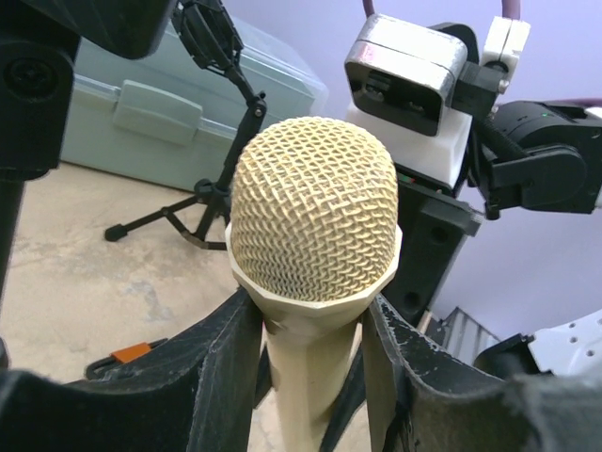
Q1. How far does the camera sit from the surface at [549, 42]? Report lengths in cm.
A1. 52.2 cm

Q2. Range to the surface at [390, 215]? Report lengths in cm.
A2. 10.4 cm

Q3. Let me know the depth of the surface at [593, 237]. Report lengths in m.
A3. 0.555 m

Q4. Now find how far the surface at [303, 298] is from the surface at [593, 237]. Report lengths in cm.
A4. 62.2 cm

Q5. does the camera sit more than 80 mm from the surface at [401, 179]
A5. yes

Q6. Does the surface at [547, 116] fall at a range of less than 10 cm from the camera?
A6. no

